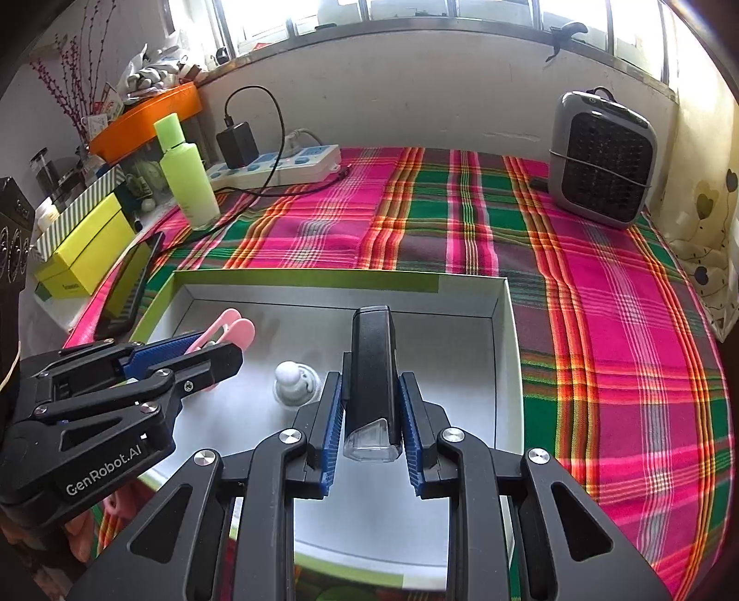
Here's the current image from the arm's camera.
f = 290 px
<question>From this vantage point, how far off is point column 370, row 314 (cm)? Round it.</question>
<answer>Approximately 13cm</answer>
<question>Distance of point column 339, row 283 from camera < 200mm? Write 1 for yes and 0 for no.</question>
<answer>1</answer>
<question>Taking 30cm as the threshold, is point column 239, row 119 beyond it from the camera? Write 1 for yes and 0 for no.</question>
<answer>1</answer>
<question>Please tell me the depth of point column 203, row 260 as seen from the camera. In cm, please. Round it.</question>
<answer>Approximately 25cm</answer>
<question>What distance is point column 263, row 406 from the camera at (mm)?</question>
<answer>Approximately 150mm</answer>
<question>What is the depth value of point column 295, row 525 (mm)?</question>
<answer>Approximately 106mm</answer>
